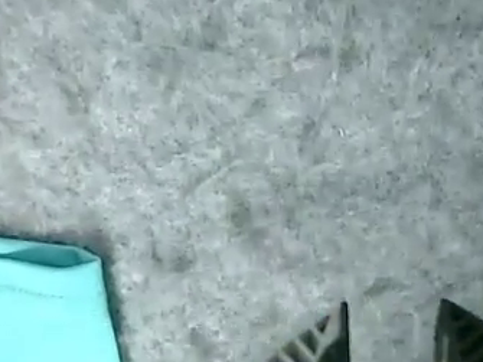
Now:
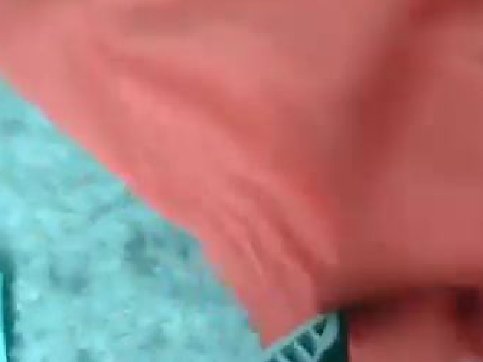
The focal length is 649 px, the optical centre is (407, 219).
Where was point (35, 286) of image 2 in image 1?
[138, 268]
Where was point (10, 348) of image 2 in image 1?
[119, 333]
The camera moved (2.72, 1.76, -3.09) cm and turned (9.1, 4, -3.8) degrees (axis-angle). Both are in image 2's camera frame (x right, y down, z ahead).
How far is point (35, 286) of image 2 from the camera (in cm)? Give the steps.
Match in image 1: (138, 268)
Lens distortion: small
Without the rotation = (138, 268) rotated by (-9.1, -4, 3.8) degrees = (70, 356)
Disparity in y = 356 - 286 = 70 px
Pixels from centre = 356 - 219 = 137 px
Depth = (focal length * move down - pixels from centre * move ahead) / disparity = (649 * 1.76 - 137 * (-3.09)) / 70 = (1142.24 - (-423.33)) / 70 = 1565.57 / 70 = 22.4 cm
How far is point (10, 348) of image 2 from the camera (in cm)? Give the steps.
Match in image 1: (119, 333)
Lens distortion: small
Without the rotation = (119, 333) rotated by (-9.1, -4, 3.8) degrees = (39, 427)
Disparity in y = 427 - 348 = 79 px
Pixels from centre = 427 - 219 = 208 px
Depth = (focal length * move down - pixels from centre * move ahead) / disparity = (649 * 1.76 - 208 * (-3.09)) / 79 = (1142.24 - (-642.72)) / 79 = 1784.96 / 79 = 22.6 cm
